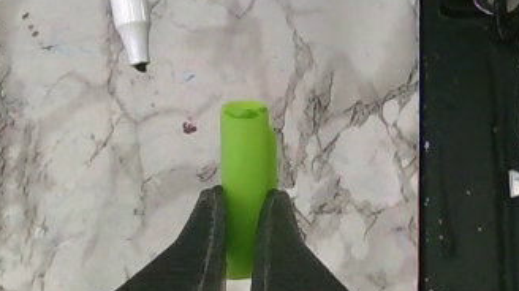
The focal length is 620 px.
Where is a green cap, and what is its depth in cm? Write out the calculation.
Location: (249, 179)
Endpoints: (224, 190), (273, 188)
Size in the image = √((273 - 224)² + (190 - 188)²) = 49 px
Real size ≈ 1.1 cm
Depth = focal length × real size / size in the image = 620 × 1.1 / 49 = 13.9 cm
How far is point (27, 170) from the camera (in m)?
0.377
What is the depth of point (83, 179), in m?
0.371
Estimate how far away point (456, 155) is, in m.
0.362
